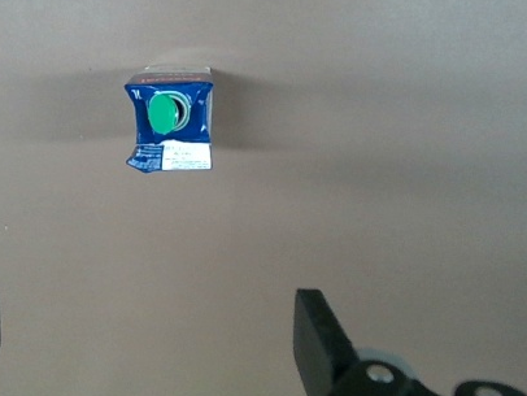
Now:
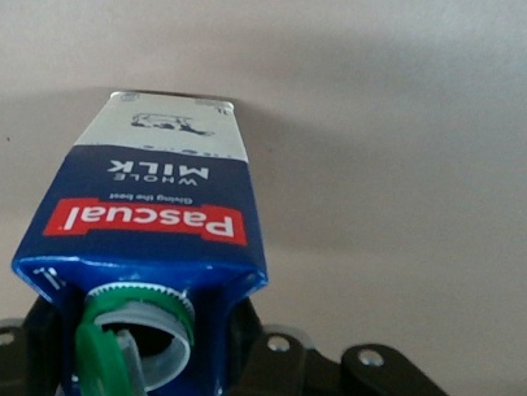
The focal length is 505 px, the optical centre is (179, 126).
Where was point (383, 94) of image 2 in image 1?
[309, 32]
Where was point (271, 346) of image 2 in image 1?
on the gripper
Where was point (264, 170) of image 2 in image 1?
[241, 82]
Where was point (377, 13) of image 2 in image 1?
out of view
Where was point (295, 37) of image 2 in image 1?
[254, 1]
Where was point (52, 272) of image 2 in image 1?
moved
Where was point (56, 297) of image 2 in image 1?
on the gripper
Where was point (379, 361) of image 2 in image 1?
on the gripper
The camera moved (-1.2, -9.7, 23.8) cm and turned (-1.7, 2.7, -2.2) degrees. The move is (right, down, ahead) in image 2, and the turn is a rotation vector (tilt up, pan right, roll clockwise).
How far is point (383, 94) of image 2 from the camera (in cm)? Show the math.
In image 1: (309, 32)
Lens distortion: small
Corrected for the turn = (309, 32) rotated by (1.7, -2.7, 2.2) degrees = (288, 22)
Shift in x = 288 - 383 = -95 px
Pixels from centre = 288 - 179 = 109 px
Depth = (focal length * move right - pixels from centre * move ahead) / shift = (505 * (-1.2) - 109 * 23.8) / (-95) = (-606 - 2594.2) / (-95) = -3200.2 / (-95) = 33.7 cm
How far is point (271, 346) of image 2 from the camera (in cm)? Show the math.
In image 1: it moves with the camera, so can't triangulate
Depth by eye ~ 11.4 cm
